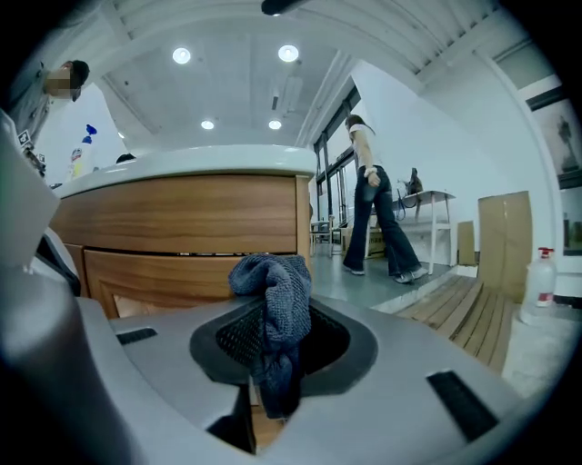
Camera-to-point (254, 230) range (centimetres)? about 11.3 cm
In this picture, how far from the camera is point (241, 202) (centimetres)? about 11.2 cm
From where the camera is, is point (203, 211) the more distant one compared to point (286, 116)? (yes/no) no
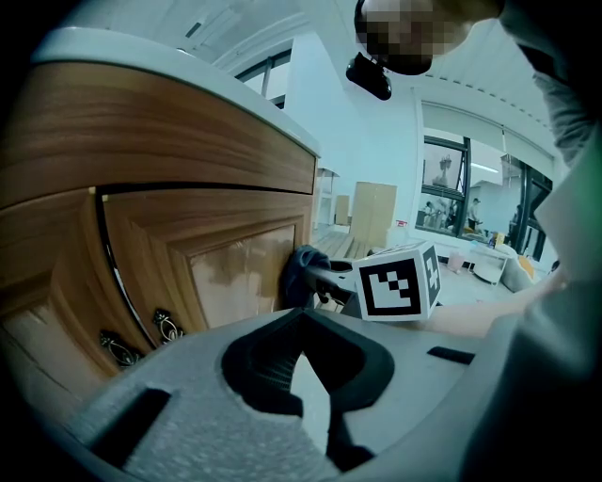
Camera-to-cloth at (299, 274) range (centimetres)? about 22.5 cm
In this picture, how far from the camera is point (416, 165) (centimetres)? about 157.7 cm
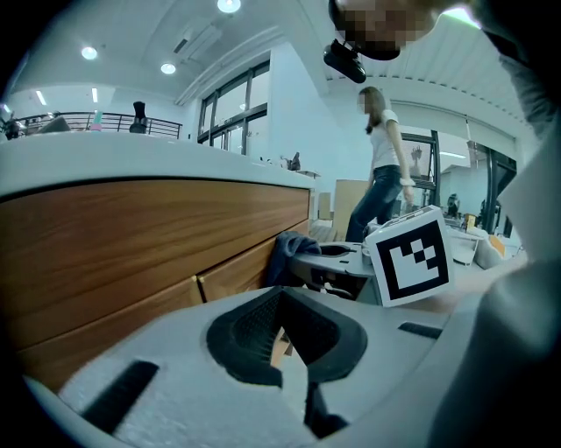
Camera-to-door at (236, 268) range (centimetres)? about 12.9 cm
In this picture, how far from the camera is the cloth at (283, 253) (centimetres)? about 17.0 cm
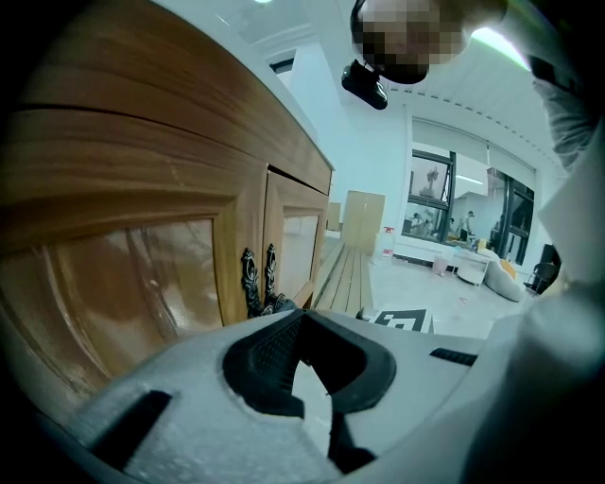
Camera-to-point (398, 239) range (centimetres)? about 209.1 cm
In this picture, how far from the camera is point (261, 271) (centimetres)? about 15.4 cm
